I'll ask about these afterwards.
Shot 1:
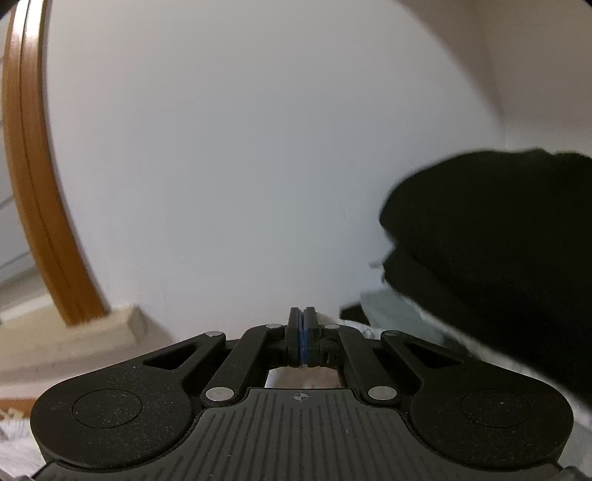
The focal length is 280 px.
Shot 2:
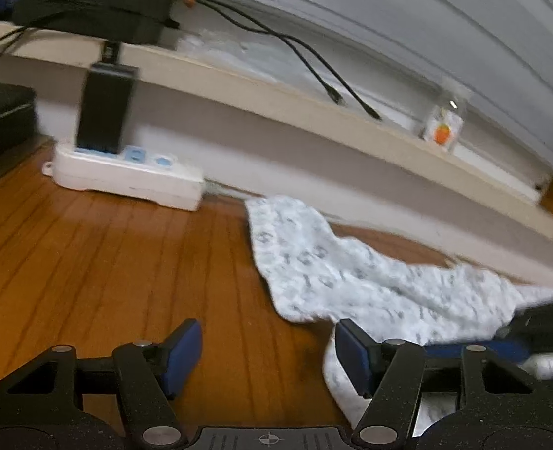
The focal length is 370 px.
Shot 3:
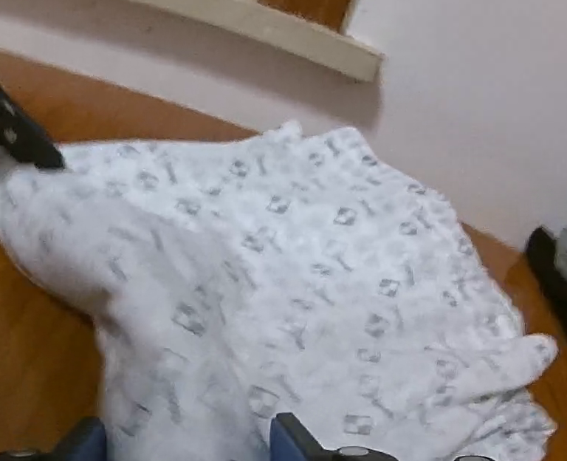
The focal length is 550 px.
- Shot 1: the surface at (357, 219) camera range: 11.7 inches
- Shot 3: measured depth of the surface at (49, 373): 8.0 inches
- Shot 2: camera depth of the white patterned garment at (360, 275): 10.9 inches
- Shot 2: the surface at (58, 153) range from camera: 9.7 inches
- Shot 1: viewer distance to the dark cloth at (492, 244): 6.3 inches
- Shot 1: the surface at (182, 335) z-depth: 11.1 inches
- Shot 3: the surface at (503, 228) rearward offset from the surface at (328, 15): 3.9 inches
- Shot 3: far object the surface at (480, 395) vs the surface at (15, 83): The surface at (15, 83)
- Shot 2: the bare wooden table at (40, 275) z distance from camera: 6.8 inches
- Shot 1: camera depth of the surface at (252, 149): 9.6 inches
